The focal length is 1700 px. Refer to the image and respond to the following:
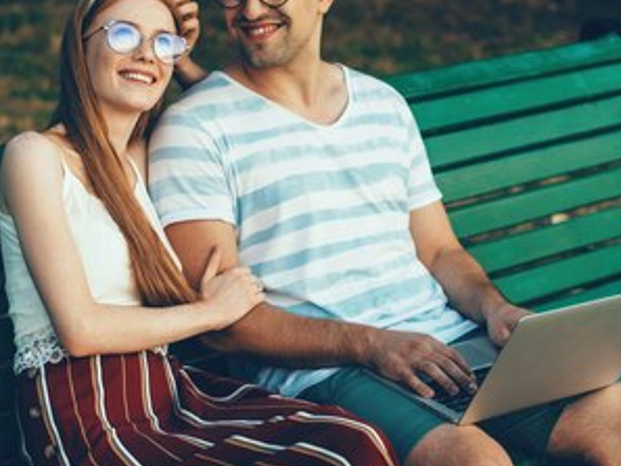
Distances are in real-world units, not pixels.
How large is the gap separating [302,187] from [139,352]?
597 mm

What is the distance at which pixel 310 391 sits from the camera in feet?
12.4

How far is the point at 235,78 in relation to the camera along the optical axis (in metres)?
4.00

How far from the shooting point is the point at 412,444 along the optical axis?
11.2 feet

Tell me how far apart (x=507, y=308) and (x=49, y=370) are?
44.7 inches

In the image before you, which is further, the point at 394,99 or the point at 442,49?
the point at 442,49

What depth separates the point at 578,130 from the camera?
5043 mm

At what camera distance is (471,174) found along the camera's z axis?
188 inches

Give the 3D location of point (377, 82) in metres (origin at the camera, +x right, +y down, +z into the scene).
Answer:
(0.17, -0.38, 4.27)

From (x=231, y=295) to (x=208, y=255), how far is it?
122 millimetres

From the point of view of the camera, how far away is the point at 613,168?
17.3 ft

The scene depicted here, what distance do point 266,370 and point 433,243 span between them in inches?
25.6

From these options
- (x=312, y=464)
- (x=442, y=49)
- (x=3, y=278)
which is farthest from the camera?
(x=442, y=49)

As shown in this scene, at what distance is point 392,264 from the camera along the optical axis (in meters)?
4.02

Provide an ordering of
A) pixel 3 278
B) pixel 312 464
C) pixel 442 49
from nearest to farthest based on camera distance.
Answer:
pixel 312 464
pixel 3 278
pixel 442 49

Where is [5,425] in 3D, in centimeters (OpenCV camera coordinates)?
(-67, 42, 375)

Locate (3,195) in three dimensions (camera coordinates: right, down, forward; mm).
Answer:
(-629, -77, 3490)

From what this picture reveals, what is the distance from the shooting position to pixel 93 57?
3643 millimetres

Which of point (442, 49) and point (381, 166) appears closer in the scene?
point (381, 166)

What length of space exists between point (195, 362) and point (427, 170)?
2.50ft

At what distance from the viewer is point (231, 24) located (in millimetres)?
4012

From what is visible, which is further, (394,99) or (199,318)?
(394,99)

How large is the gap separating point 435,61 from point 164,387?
18.8 ft
